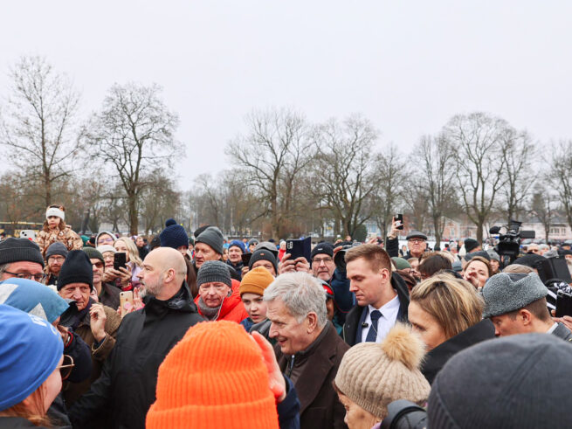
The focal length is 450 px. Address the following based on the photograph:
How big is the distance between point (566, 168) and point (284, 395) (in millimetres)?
52575

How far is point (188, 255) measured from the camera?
22.1 feet

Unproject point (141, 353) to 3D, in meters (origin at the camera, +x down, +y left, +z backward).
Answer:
(0.91, 0.94, -2.91)

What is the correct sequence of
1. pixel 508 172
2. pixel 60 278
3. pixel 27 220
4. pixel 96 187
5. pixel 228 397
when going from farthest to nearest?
pixel 508 172 > pixel 96 187 > pixel 27 220 > pixel 60 278 > pixel 228 397

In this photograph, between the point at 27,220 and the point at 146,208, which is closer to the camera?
the point at 27,220

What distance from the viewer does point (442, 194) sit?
45.2 meters

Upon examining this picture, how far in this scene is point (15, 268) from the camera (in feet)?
11.6

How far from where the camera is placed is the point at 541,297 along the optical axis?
2937 mm

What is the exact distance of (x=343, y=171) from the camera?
135 ft

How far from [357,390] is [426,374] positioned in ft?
2.48

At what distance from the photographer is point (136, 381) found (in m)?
2.87

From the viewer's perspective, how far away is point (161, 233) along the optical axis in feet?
20.3

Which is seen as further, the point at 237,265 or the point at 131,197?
the point at 131,197

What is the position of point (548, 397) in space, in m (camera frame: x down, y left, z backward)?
(0.29, -0.42, -0.72)

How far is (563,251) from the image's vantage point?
522 inches

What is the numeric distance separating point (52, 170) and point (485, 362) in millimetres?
22357

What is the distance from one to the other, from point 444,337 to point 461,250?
50.7ft

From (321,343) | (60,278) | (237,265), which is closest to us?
(321,343)

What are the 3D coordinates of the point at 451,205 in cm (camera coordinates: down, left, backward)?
(-87, -1654, -4445)

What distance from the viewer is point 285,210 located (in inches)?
1483

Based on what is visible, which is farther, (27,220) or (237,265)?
(27,220)

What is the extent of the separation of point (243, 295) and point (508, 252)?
483 cm

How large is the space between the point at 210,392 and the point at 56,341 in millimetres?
862
